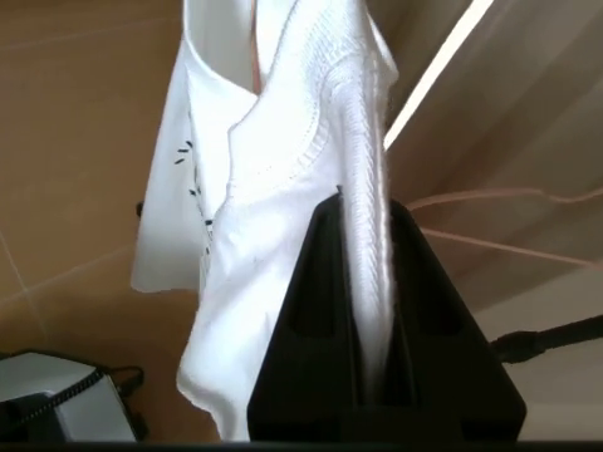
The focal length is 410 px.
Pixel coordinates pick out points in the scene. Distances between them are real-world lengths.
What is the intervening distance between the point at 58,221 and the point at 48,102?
39.1 cm

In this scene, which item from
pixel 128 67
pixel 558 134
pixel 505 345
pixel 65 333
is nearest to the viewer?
pixel 505 345

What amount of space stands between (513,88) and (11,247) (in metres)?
1.19

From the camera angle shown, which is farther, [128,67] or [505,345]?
[128,67]

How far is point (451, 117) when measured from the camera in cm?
70.6

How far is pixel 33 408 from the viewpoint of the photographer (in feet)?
2.53

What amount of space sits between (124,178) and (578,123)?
1.13 m

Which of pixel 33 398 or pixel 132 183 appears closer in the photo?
pixel 33 398

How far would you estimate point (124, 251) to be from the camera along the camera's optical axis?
114.1 centimetres

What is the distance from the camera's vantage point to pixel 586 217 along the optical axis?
0.58 metres

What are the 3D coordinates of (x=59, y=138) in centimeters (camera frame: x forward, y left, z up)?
(121.8, 70.0, 25.3)

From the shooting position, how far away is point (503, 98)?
1.971 ft

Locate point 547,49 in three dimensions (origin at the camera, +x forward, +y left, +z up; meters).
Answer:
(0.513, -0.325, 0.234)

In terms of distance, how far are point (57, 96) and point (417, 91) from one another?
1.10m

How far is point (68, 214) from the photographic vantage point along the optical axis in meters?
1.14

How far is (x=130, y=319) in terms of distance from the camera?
1078 mm

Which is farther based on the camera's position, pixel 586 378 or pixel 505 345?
pixel 586 378

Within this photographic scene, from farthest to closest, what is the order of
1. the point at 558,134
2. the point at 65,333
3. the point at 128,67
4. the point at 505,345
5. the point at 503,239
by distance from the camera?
the point at 128,67, the point at 65,333, the point at 503,239, the point at 558,134, the point at 505,345

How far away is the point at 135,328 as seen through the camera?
107.2 cm

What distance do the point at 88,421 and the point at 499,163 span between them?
2.915 ft

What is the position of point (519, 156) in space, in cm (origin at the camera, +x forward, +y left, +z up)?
(62.8, -35.0, 11.2)

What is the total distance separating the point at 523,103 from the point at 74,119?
1217 mm

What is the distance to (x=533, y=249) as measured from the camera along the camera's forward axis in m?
0.69
